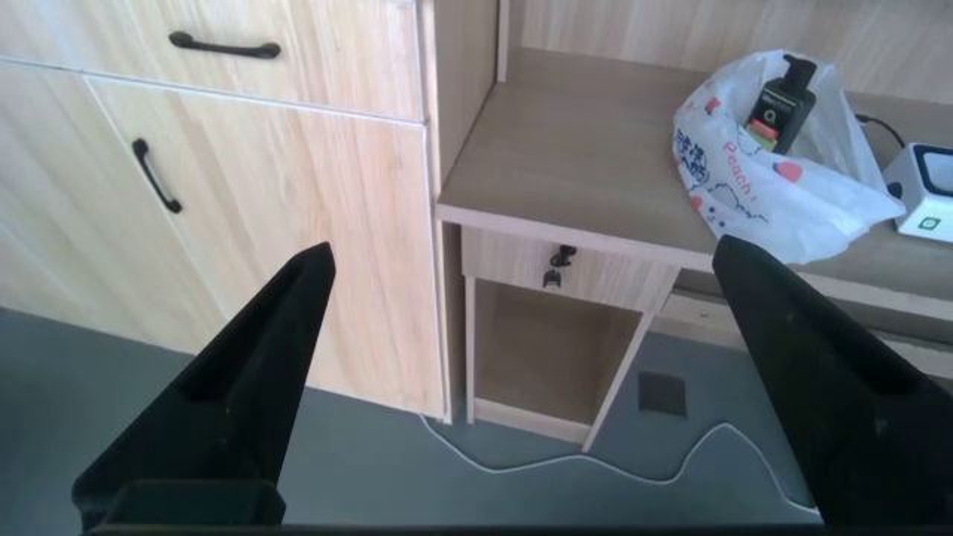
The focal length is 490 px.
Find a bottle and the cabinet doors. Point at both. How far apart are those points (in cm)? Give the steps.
Bottle: pixel (778, 107), depth ≈ 58.5 cm
Cabinet doors: pixel (224, 209), depth ≈ 65.4 cm
Difference in the image plane ≈ 71.0 cm
Depth difference = 65.4 − 58.5 = 6.9 cm
Straight-line distance = √(difference in the image plane² + depth difference²) = √(71.0² + 6.9²) = 71.3 cm
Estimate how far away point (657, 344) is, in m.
1.13
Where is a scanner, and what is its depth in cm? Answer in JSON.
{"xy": [931, 186], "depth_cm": 53.0}
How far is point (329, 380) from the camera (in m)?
0.95
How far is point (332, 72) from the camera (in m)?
0.47
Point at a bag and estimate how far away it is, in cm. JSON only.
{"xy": [745, 179], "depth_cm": 50.7}
